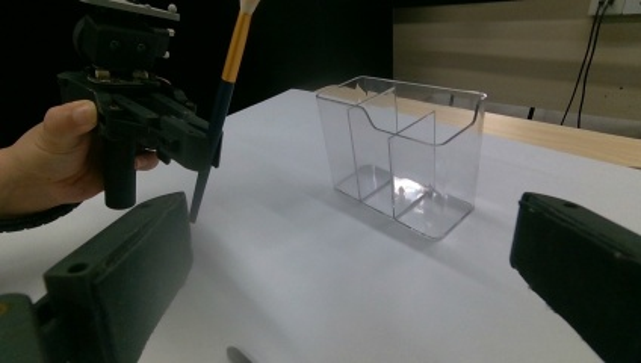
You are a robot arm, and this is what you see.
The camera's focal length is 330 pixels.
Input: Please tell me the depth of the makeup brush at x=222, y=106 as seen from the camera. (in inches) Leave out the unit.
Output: 7.0
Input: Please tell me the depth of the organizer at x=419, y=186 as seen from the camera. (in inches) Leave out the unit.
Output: 9.4
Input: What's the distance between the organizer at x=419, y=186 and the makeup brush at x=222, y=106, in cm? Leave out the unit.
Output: 14.5
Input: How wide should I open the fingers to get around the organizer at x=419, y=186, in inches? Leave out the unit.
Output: 5.1
